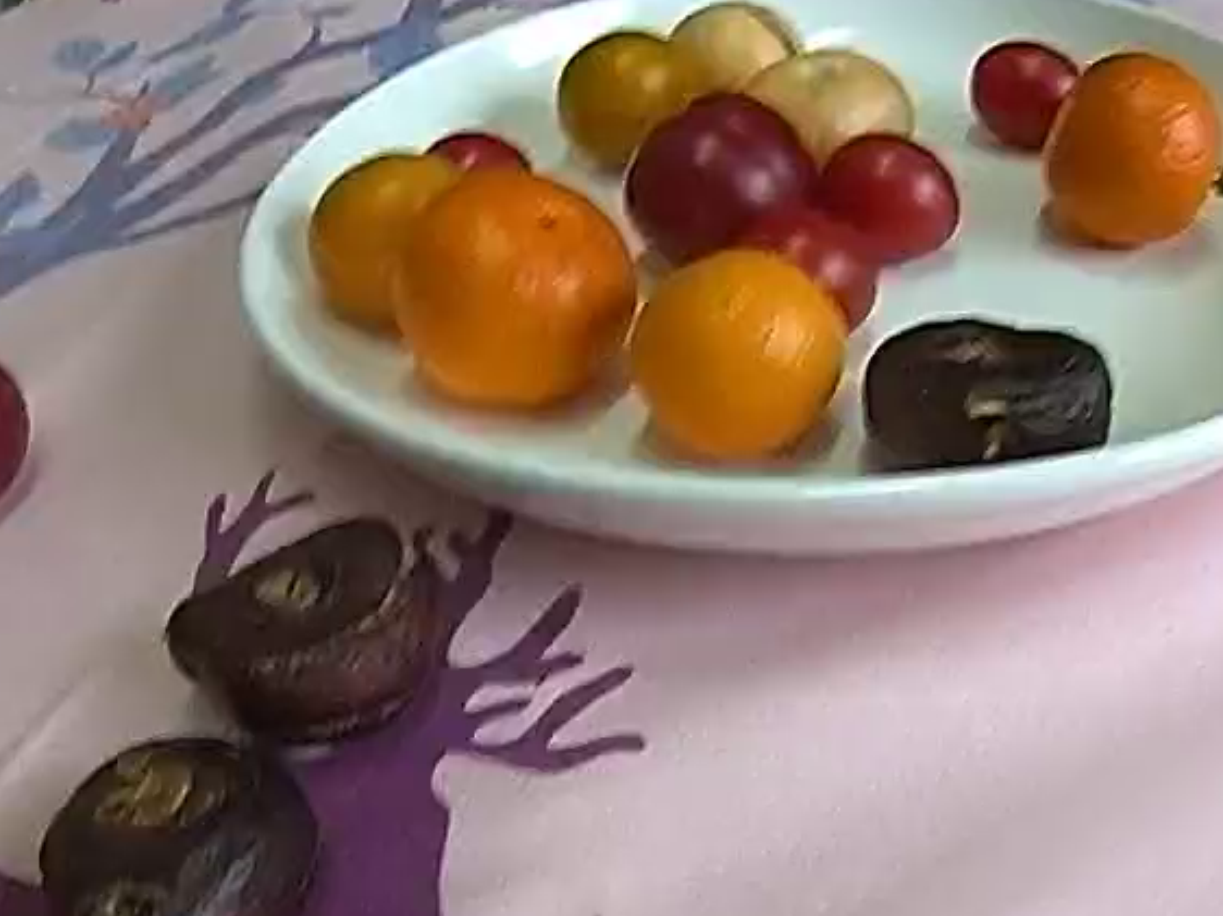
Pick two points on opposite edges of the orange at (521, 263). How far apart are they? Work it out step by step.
Real size ≈ 4.4 cm
Edges: (482, 403), (546, 179)
Size in pixels = sqrt((546 - 482)^2 + (403 - 179)^2) = 233 px
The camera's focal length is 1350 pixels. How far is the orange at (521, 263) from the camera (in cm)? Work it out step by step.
Distance = focal length * real size / size in pixels = 1350 * 4.4 / 233 = 25.5 cm
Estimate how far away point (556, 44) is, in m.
0.352
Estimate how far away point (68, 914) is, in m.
0.167
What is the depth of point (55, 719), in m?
0.219
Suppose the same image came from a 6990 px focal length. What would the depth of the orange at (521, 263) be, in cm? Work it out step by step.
Distance = focal length * real size / size in pixels = 6990 * 4.4 / 233 = 132.0 cm
